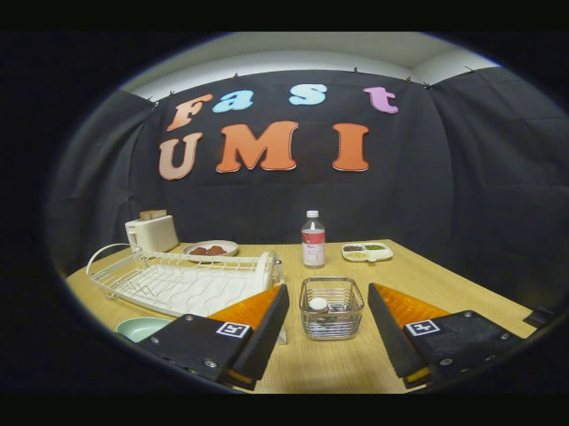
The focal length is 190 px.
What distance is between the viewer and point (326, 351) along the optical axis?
0.19 m

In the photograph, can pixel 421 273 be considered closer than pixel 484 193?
Yes

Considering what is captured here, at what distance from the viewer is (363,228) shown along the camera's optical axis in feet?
2.38

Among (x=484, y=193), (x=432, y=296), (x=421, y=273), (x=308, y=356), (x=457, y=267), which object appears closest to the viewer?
(x=308, y=356)

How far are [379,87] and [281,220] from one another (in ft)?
2.81

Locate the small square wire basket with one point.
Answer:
[332,307]

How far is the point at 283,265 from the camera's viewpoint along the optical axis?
1.685ft

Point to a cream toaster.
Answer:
[152,233]

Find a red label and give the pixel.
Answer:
(313, 239)

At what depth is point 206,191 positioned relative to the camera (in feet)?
2.58

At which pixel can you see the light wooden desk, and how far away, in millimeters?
(441, 284), 299 millimeters

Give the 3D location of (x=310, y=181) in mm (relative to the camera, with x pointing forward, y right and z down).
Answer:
(731, 98, -137)

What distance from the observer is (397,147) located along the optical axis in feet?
2.22

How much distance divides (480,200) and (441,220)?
227 mm

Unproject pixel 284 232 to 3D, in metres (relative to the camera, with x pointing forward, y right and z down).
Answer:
(0.763, -0.003, 0.087)

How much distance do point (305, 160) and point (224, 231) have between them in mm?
462

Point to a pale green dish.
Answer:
[142,328]

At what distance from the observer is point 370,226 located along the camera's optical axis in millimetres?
723

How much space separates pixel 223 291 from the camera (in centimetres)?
36.1

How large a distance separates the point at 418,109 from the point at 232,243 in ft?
3.56

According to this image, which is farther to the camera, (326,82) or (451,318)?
(326,82)

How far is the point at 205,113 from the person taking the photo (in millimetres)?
762

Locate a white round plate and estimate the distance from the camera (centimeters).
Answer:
(211,249), 63.1 centimeters
